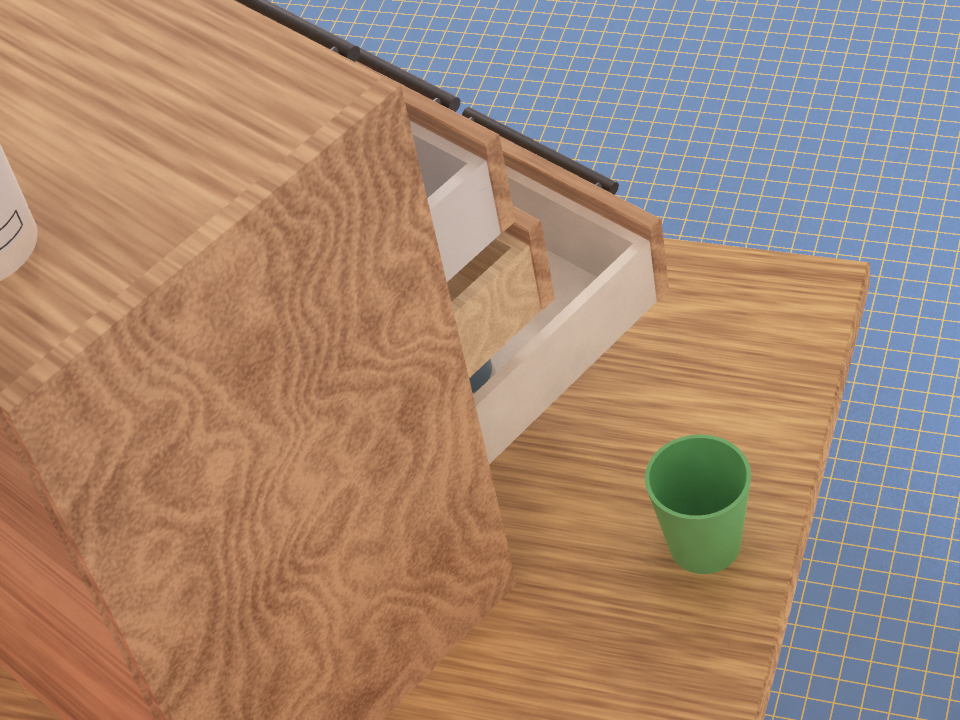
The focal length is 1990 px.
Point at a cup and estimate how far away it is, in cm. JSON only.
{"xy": [700, 490], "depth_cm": 138.9}
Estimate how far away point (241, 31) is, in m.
1.097
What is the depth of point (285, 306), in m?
1.058
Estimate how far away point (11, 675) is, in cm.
140.7
